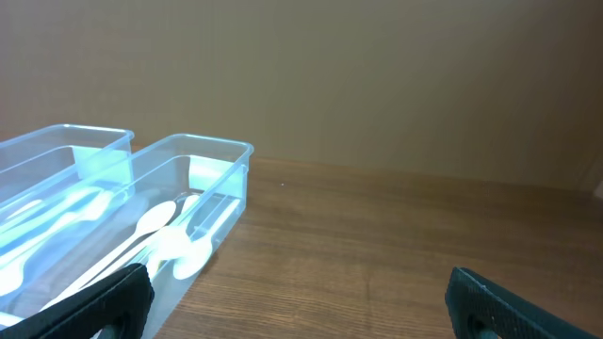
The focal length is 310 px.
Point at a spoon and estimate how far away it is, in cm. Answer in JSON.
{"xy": [189, 264], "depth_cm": 33.2}
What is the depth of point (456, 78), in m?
0.535
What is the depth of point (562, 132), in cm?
56.0
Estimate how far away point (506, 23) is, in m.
0.489
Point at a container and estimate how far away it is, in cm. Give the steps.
Pixel: (57, 154)
Edges: (41, 129), (70, 185)
Apparent span = √((70 − 41)² + (185 − 129)²) = 63 px
Actual span ≈ 8.8 cm
Depth = focal length × actual span / apparent span = 310 × 8.8 / 63 = 43.3 cm
